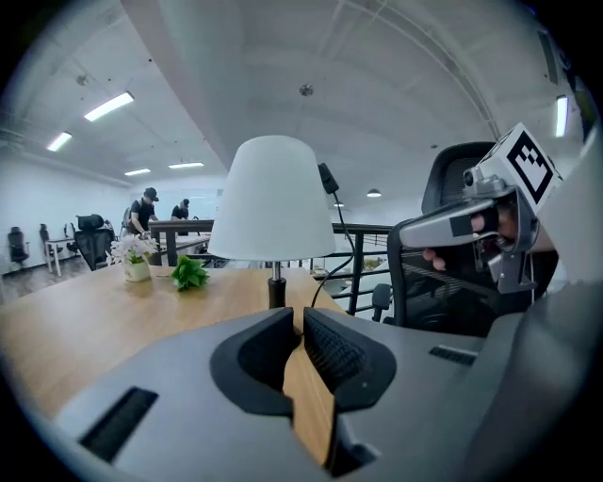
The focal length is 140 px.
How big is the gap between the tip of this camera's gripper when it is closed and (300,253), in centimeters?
7.0

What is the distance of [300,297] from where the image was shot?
48.5 cm

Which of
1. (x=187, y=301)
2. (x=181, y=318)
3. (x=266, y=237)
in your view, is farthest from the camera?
(x=187, y=301)

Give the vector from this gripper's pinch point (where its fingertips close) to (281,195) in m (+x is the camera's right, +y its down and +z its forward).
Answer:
(-0.034, -0.110, 0.066)

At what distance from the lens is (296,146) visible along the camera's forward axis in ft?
0.624

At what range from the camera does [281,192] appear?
0.177m

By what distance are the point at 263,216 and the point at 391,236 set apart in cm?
32.7

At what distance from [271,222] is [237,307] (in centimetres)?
35.5

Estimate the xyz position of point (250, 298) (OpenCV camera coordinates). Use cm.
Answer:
(-17.6, 20.1, 44.8)

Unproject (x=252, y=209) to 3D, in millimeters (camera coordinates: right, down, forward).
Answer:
(-61, -37, 167)

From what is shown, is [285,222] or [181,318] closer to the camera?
[285,222]

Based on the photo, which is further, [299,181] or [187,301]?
[187,301]

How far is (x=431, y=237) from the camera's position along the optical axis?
114mm

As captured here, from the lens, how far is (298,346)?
0.256 m

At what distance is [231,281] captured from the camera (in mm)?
579

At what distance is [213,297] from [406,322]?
2.097 feet

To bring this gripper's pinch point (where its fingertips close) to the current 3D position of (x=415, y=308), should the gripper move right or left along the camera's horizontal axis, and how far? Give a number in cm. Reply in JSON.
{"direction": "right", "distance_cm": 32.8}

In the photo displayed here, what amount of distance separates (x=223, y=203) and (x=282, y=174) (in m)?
0.091

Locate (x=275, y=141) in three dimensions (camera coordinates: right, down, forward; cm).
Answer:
(-3.8, -14.1, 18.0)

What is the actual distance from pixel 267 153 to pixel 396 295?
1.505 feet

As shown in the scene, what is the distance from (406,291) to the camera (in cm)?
33.6

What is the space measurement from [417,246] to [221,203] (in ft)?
0.829

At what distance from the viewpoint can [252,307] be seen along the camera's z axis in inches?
15.74

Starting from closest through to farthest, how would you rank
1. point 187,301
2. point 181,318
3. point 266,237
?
point 266,237 → point 181,318 → point 187,301

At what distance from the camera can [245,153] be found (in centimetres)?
18.3

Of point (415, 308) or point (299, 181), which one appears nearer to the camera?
point (299, 181)

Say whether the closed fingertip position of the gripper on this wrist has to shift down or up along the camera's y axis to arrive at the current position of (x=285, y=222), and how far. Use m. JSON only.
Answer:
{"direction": "up", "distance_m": 0.074}
